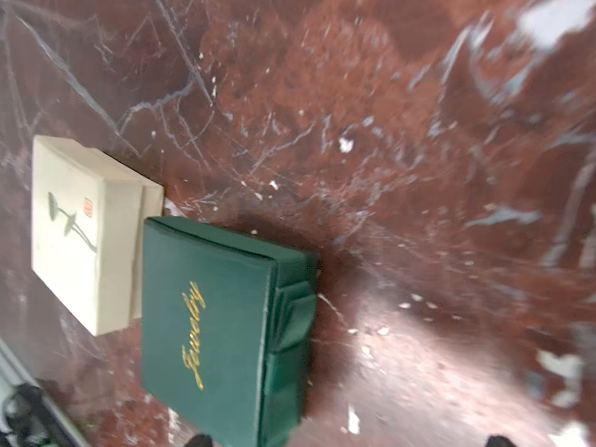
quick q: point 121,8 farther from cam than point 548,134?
Yes.
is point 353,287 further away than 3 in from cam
Yes.
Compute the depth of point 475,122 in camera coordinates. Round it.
4 in from the camera.
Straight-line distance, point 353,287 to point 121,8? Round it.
About 9 in, straight-line.
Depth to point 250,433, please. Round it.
Looks like 5 in.
